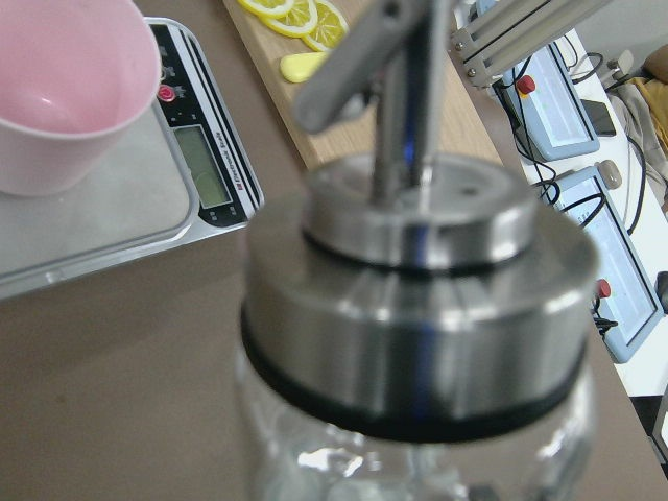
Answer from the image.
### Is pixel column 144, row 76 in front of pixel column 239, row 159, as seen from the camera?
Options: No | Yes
Yes

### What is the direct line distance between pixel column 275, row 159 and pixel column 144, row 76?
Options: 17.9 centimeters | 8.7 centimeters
17.9 centimeters

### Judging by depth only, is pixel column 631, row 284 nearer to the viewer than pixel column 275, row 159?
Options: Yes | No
No

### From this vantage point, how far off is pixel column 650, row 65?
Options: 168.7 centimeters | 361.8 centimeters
168.7 centimeters

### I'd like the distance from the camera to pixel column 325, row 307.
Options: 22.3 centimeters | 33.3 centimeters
22.3 centimeters

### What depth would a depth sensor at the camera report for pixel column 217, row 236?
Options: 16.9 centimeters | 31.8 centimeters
31.8 centimeters

